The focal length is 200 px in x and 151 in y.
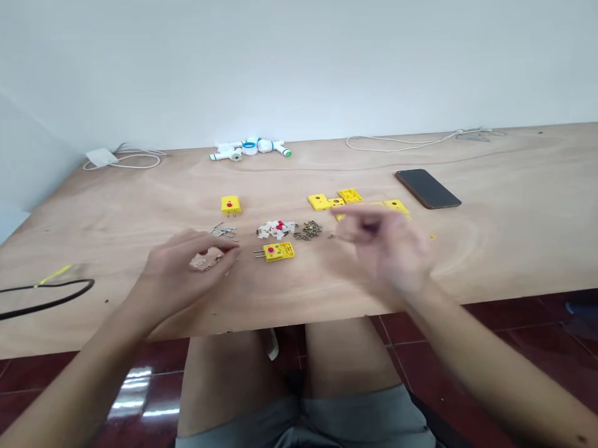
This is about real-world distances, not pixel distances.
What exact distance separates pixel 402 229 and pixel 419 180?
14.56 inches

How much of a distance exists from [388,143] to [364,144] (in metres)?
0.073

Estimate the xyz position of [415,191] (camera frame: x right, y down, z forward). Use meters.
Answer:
(0.250, -0.094, 0.440)

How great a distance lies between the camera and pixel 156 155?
1.644 ft

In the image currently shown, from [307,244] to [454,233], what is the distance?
0.889 feet

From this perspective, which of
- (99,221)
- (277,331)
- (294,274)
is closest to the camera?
(294,274)

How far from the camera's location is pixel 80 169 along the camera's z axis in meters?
0.465

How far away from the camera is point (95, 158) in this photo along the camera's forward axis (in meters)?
0.461

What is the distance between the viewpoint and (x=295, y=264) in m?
0.321

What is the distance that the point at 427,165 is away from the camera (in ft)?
1.690

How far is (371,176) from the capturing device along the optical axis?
1.576 ft

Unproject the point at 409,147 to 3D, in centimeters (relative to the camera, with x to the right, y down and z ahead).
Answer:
(31.4, -28.8, 58.0)

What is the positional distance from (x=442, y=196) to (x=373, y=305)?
0.335 m

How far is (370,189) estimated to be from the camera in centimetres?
44.6

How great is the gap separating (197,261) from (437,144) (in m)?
0.741

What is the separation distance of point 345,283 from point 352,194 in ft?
0.785

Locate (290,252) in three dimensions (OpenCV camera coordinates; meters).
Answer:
(-0.016, 0.064, 0.324)

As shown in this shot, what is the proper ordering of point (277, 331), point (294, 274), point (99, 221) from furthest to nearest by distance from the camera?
point (277, 331)
point (99, 221)
point (294, 274)

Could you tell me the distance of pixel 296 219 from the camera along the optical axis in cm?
37.9

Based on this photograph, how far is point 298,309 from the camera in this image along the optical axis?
0.275m

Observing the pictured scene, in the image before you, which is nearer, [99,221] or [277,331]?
[99,221]
